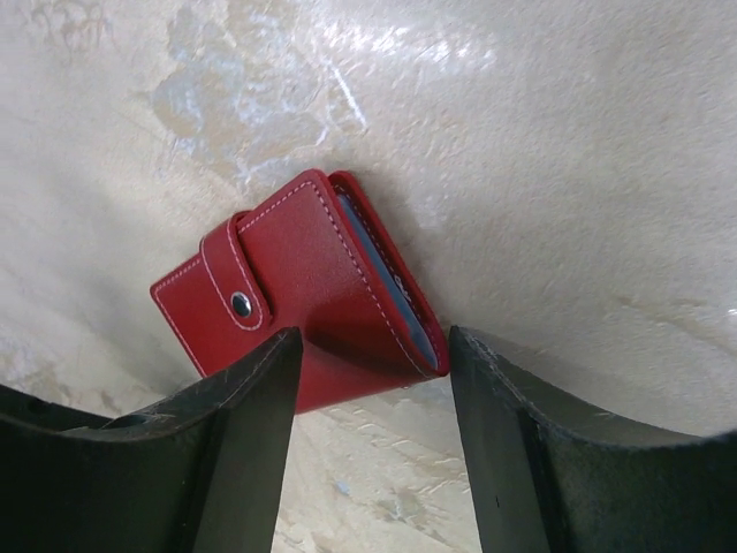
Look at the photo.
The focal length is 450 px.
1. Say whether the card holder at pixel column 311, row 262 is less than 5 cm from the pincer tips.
yes
